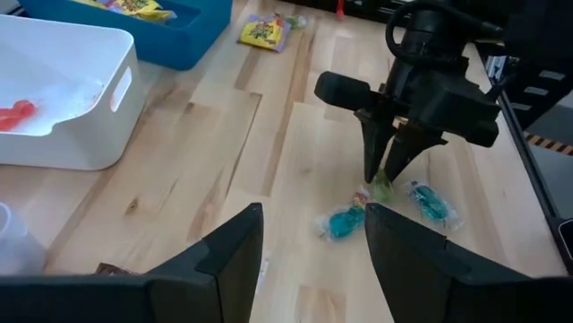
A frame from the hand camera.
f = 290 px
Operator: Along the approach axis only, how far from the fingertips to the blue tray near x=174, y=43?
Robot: In the gripper's forward direction, the gap from the tips to the blue tray near x=174, y=43 measures 30.3 centimetres.
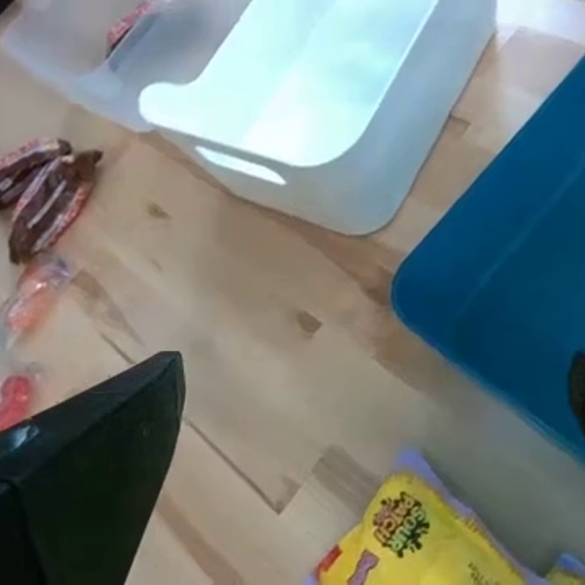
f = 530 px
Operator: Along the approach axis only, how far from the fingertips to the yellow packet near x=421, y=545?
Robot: In the gripper's forward direction, the gap from the tips to the yellow packet near x=421, y=545 measures 6.8 centimetres.
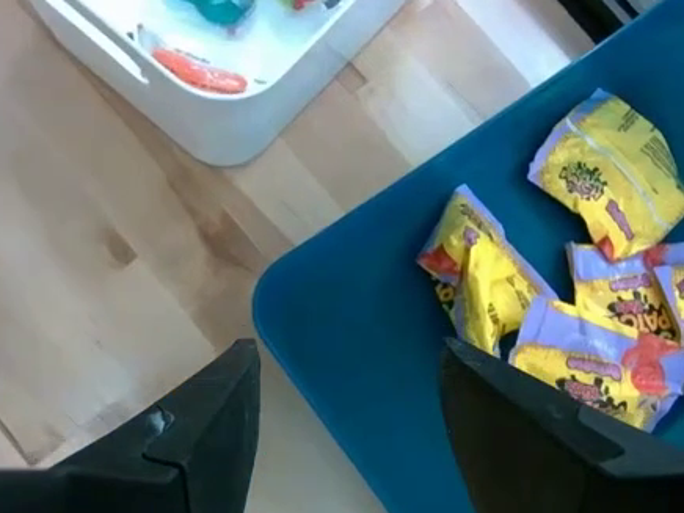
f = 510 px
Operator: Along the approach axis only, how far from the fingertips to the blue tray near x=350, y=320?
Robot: In the gripper's forward direction, the gap from the tips to the blue tray near x=350, y=320 measures 12.2 centimetres.
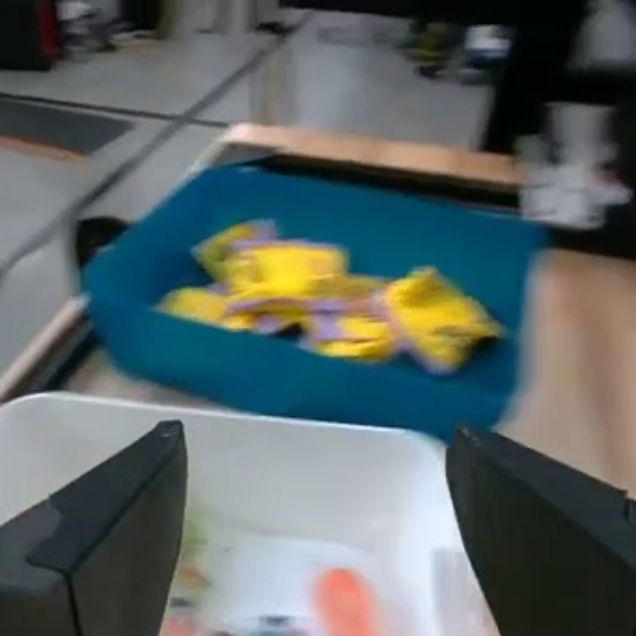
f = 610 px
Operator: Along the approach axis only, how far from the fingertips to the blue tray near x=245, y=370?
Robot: In the gripper's forward direction, the gap from the tips to the blue tray near x=245, y=370 measures 21.3 centimetres.
